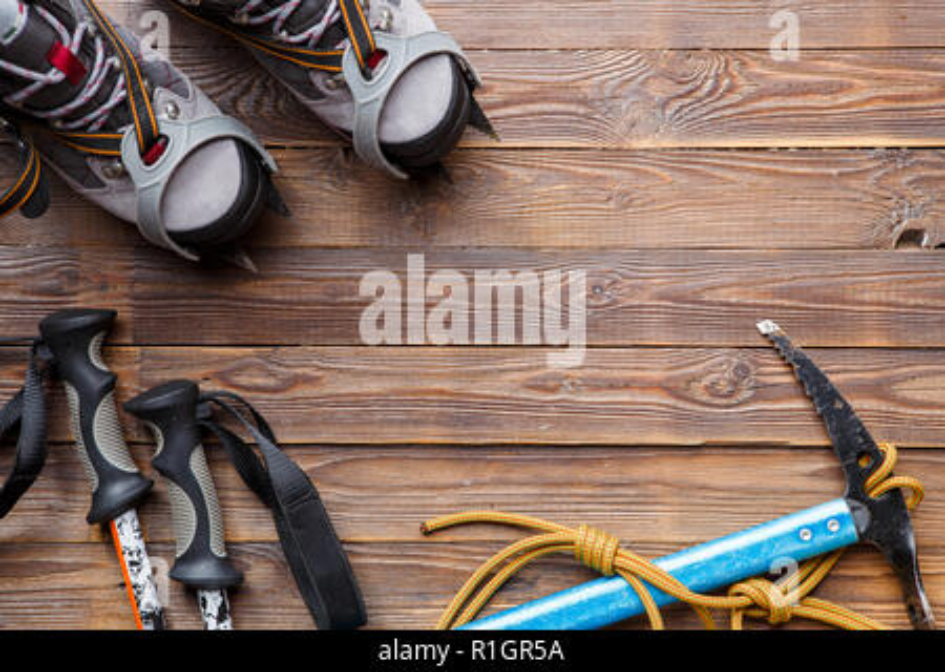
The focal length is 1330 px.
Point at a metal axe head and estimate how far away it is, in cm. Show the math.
Pixel: (857, 471)
Edge pixels: (771, 322), (933, 626)
Size in pixels = sqrt((933 - 771)^2 + (626 - 322)^2) = 344 px
Physical size: about 26.0 cm
Depth = focal length * physical size / size in pixels = 1330 * 26.0 / 344 = 100.5 cm
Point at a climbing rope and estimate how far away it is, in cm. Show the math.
Pixel: (652, 574)
Edge pixels: (421, 528), (912, 507)
Size in pixels = sqrt((912 - 421)^2 + (528 - 507)^2) = 491 px
Physical size: about 36.9 cm
Depth = focal length * physical size / size in pixels = 1330 * 36.9 / 491 = 100.0 cm
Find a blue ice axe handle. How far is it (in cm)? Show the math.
Pixel: (696, 572)
Edge pixels: (465, 626), (864, 513)
Size in pixels = sqrt((864 - 465)^2 + (626 - 513)^2) = 415 px
Physical size: about 30.9 cm
Depth = focal length * physical size / size in pixels = 1330 * 30.9 / 415 = 99.0 cm
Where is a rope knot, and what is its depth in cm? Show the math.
Pixel: (769, 599)
Edge pixels: (736, 584), (792, 612)
Size in pixels = sqrt((792 - 736)^2 + (612 - 584)^2) = 63 px
Physical size: about 4.7 cm
Depth = focal length * physical size / size in pixels = 1330 * 4.7 / 63 = 99.2 cm
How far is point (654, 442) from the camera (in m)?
1.035
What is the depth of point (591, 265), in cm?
104.7
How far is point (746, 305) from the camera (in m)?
1.041
